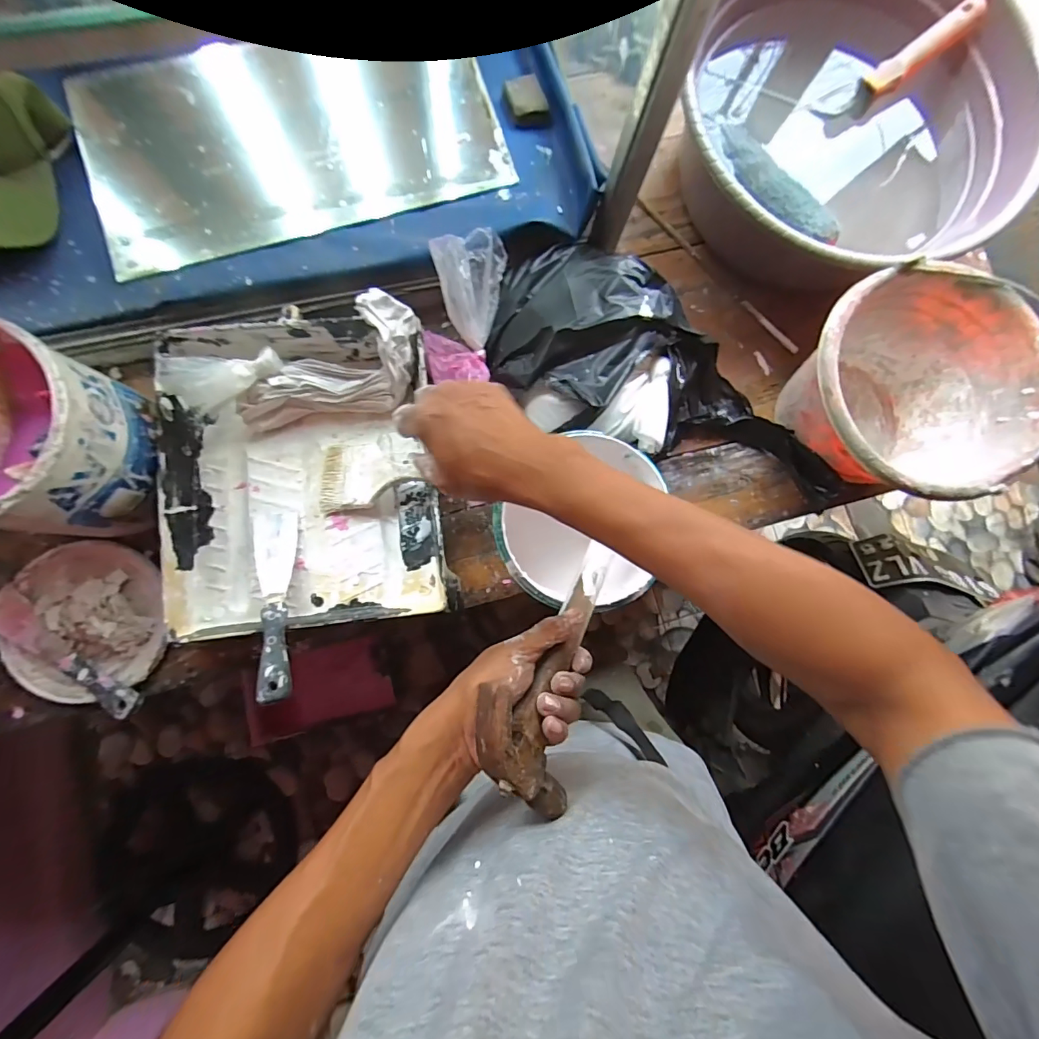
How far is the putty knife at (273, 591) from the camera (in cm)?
49.3
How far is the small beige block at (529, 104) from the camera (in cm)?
60.3
